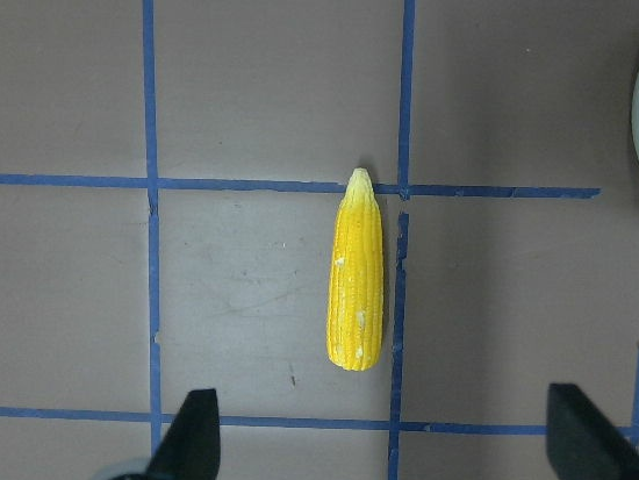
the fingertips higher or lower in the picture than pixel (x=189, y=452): higher
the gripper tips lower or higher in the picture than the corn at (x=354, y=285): lower
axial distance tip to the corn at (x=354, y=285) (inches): 12.0
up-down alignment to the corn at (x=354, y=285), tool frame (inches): down by 1.8
